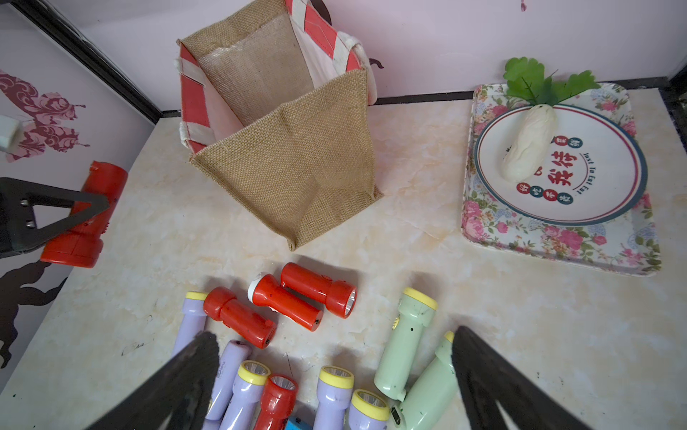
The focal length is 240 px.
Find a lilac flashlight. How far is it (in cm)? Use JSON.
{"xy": [254, 372], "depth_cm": 33.9}
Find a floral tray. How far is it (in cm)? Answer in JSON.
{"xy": [616, 245], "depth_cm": 31.5}
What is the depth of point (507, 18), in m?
0.41
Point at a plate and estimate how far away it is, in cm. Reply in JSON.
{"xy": [588, 184], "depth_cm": 34.8}
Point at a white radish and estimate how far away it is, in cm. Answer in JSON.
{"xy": [526, 156], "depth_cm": 34.4}
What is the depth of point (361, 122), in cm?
28.1
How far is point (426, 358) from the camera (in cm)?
32.2
